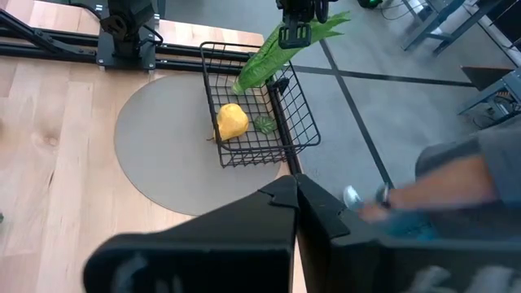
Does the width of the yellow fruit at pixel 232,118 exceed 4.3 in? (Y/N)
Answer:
N.
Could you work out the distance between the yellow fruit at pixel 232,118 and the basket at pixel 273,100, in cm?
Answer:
Estimated: 19.4 cm.
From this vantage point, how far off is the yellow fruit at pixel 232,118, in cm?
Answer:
It's about 58.3 cm away.
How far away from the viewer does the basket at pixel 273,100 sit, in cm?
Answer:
It's about 73.5 cm away.
